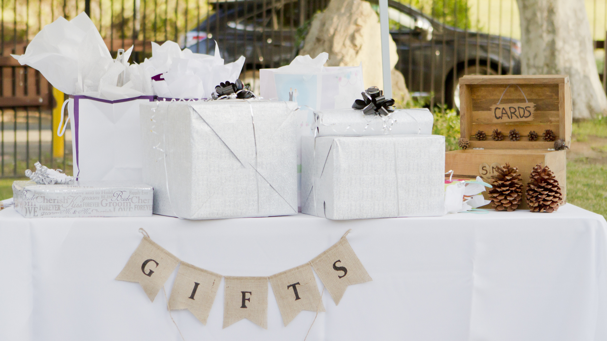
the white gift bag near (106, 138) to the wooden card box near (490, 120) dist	1.17 meters
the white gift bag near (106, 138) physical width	0.22 meters
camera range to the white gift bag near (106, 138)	1.97 meters
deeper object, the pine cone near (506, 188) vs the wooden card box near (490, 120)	the wooden card box
